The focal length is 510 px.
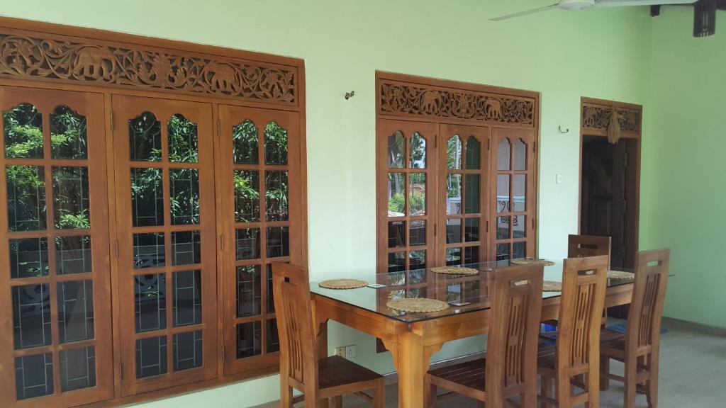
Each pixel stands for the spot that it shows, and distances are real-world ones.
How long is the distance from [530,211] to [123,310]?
3.52 meters

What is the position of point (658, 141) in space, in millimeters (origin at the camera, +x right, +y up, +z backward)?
(3222, 685, -5551)

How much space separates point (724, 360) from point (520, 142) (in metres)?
2.49

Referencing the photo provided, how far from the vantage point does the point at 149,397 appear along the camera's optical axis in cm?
301

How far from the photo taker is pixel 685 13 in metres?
5.24

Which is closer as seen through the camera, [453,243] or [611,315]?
[453,243]

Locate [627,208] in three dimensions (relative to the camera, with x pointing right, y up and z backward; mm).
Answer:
(2912, -51, -5609)

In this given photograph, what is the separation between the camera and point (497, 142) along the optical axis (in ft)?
14.8

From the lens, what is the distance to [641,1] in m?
2.86

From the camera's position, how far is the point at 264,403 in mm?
3357

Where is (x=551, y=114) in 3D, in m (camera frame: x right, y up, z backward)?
(1.79, 0.85, -4.83)

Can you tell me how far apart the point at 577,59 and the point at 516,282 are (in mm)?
3303

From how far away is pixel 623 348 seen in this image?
3.21 metres

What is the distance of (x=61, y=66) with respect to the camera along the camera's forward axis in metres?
2.74

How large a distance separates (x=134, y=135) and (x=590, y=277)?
2.73m

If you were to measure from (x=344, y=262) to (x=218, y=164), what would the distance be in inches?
45.1

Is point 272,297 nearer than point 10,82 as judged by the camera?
No

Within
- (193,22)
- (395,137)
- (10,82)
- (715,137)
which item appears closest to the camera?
(10,82)

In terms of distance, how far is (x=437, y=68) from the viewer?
13.5 feet

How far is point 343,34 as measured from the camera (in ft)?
12.0

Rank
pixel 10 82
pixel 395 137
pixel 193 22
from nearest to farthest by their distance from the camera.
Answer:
pixel 10 82, pixel 193 22, pixel 395 137

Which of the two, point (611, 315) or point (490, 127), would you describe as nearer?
point (490, 127)

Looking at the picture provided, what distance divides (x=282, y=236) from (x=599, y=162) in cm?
398
